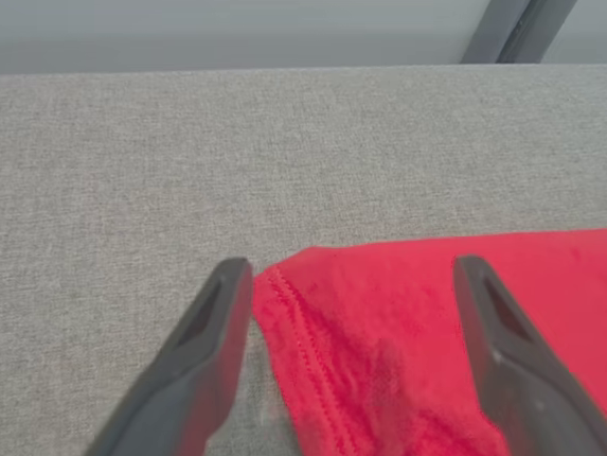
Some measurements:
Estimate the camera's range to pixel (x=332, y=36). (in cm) 56.2 cm.
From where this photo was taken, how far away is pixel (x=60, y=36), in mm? 520 mm.
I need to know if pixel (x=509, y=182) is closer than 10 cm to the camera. No.
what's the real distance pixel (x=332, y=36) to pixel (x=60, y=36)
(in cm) 26.8 cm.
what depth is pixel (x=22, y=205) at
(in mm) 233 mm.
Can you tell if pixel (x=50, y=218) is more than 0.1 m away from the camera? Yes.
